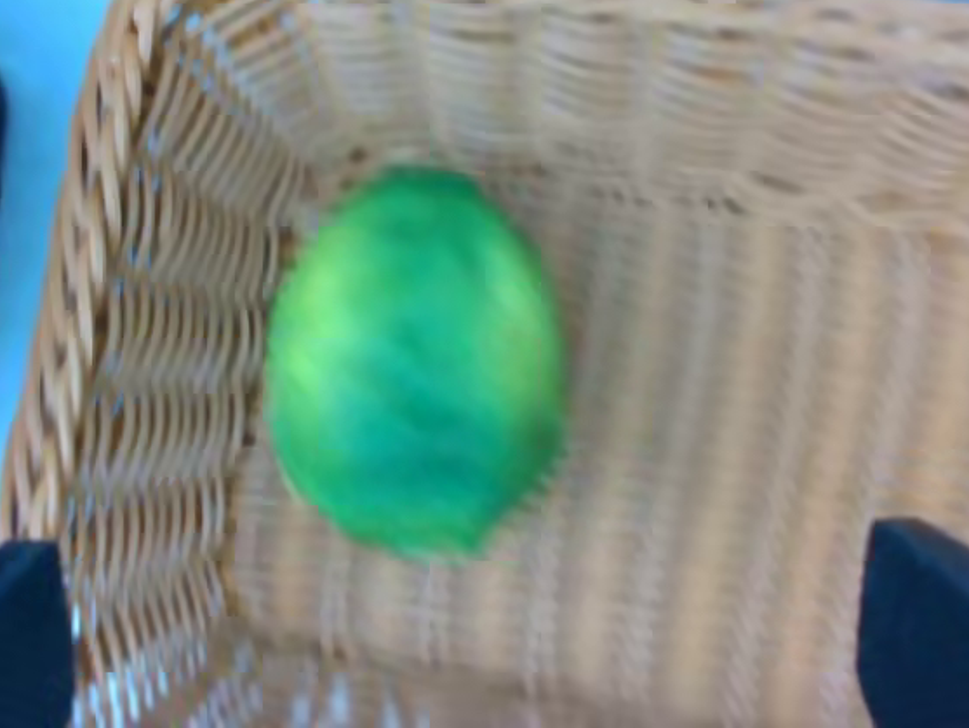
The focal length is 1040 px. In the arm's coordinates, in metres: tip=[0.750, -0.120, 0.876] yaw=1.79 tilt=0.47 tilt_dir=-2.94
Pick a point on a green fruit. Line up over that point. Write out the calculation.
Green fruit: pixel (416, 361)
Spot straight below the gripper: (448, 509)
Error right in the image ≈ -0.006 m
Error up in the image ≈ 0.028 m
Image right, in the arm's axes = (cos(yaw), sin(yaw)) = (cos(1.79), sin(1.79)) = (-0.217, 0.976)
Image up, in the arm's axes = (-sin(yaw), cos(yaw)) = (-0.976, -0.217)
Move = error right × image right + error up × image up = -0.006 × (-0.217, 0.976) + 0.028 × (-0.976, -0.217) = (-0.026, -0.012) m
Goal = tip + move = (0.750, -0.120) + (-0.026, -0.012) = (0.724, -0.132) m
Length of the move = √((-0.026)² + (-0.012)²) = 0.029 m
Lined up before the move (within 0.02 m)? 0.029 ≥ 0.02, so no
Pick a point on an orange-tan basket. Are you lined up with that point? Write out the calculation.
Orange-tan basket: pixel (736, 157)
Spot straight below the gripper: (448, 509)
Error right in the image ≈ 0.067 m
Error up in the image ≈ 0.074 m
Image right, in the arm's axes = (cos(yaw), sin(yaw)) = (cos(1.79), sin(1.79)) = (-0.217, 0.976)
Image up, in the arm's axes = (-sin(yaw), cos(yaw)) = (-0.976, -0.217)
Move = error right × image right + error up × image up = 0.067 × (-0.217, 0.976) + 0.074 × (-0.976, -0.217) = (-0.087, 0.049) m
Goal = tip + move = (0.750, -0.120) + (-0.087, 0.049) = (0.663, -0.071) m
Length of the move = √((-0.087)² + 0.049²) = 0.100 m
Lined up (within 0.02 m)? 0.100 ≥ 0.02, so no
